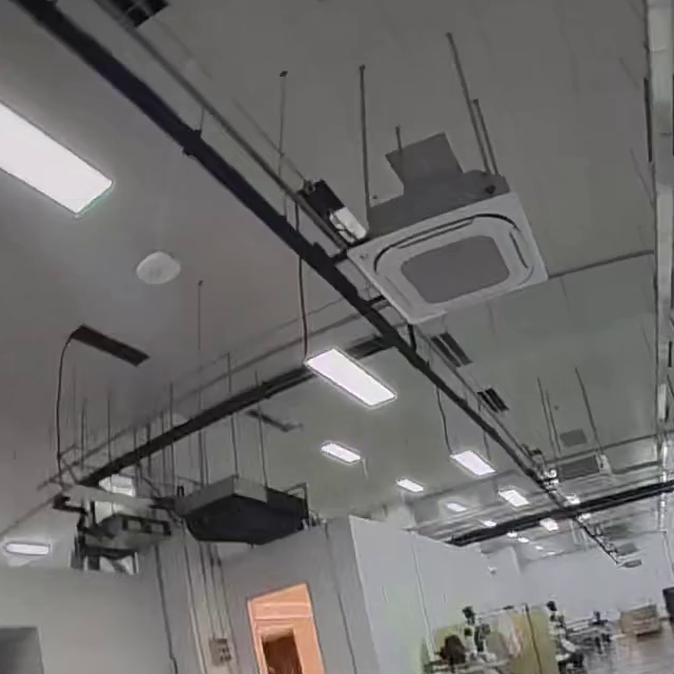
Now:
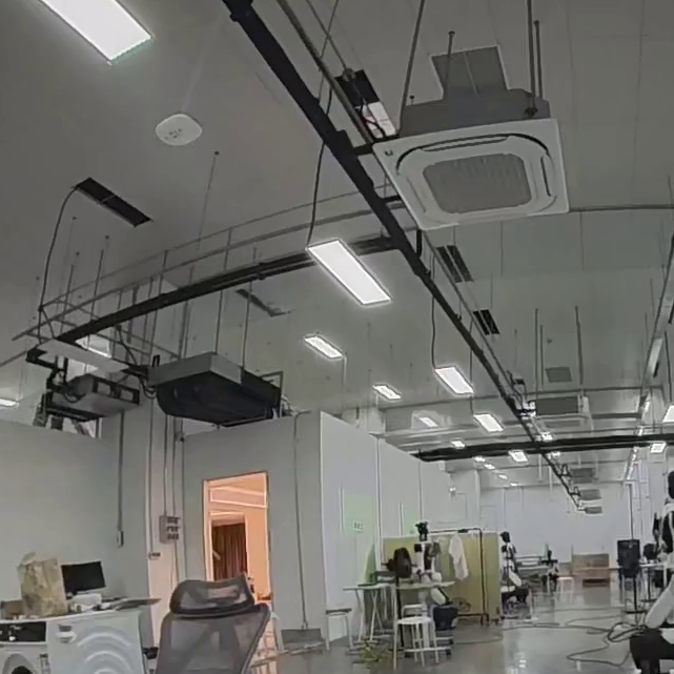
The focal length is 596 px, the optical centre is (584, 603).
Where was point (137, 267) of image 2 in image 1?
[145, 404]
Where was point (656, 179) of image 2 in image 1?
[625, 228]
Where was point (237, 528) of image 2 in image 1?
[287, 641]
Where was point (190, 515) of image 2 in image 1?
[239, 635]
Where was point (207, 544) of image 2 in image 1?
[260, 660]
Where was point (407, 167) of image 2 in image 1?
[384, 267]
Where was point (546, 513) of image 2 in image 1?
[587, 575]
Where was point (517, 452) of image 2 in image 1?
[548, 521]
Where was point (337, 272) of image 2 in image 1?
[338, 379]
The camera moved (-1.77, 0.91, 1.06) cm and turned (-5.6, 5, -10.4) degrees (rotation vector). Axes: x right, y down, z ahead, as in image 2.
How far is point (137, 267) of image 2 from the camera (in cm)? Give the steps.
In image 1: (145, 404)
Lens distortion: too large to triangulate
Depth ≈ 507.2 cm
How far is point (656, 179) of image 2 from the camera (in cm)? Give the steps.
In image 1: (625, 228)
Lens distortion: too large to triangulate
Depth ≈ 526.8 cm
